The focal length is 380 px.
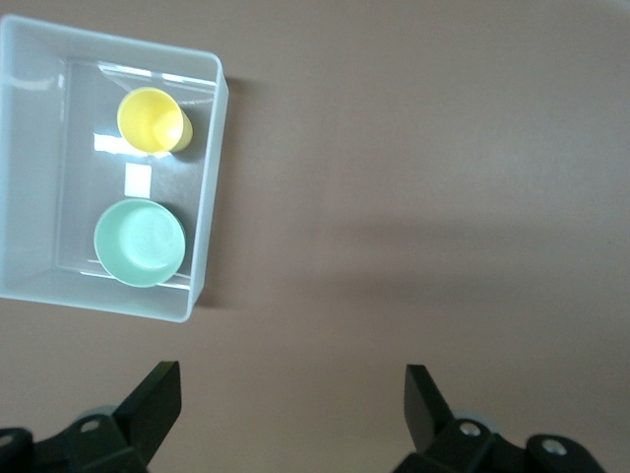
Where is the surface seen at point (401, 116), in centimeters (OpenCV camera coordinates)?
(11.9, -17.8, 54.6)

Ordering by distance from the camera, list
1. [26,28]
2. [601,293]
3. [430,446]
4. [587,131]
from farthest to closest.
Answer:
[601,293], [587,131], [26,28], [430,446]

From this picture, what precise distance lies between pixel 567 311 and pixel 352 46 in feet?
1.716

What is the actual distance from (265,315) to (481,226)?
35.4cm

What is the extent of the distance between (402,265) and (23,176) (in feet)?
1.715

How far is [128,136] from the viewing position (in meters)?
0.472

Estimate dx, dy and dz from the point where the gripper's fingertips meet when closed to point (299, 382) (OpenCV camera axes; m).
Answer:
(-0.018, 0.160, 0.432)

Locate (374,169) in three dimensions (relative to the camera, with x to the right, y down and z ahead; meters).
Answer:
(0.082, -0.103, 0.555)

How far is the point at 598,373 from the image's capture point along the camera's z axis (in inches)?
24.44

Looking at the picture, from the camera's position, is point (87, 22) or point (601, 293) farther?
point (601, 293)

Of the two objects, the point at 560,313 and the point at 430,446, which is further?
the point at 560,313

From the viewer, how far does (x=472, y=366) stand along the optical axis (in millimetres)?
607

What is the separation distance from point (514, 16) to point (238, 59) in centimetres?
39.3

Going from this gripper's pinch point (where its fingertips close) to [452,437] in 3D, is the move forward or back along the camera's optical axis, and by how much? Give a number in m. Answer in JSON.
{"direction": "back", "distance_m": 0.063}

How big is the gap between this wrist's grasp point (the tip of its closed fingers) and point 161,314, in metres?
0.368

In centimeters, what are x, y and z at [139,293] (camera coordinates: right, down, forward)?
(-25.0, 7.3, 53.1)

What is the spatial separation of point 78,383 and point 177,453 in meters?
0.189

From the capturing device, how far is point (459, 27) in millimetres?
532

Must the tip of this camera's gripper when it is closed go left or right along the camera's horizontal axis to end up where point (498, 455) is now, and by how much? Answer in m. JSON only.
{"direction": "right", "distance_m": 0.058}

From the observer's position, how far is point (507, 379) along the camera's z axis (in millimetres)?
613

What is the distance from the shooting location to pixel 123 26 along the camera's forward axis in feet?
1.677

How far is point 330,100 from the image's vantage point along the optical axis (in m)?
0.537

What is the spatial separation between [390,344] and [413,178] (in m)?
0.256

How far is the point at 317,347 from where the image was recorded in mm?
589

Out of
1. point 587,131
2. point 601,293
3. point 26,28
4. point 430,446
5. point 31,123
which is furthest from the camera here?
point 601,293

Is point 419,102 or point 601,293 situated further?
point 601,293

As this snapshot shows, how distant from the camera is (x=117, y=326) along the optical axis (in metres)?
0.569
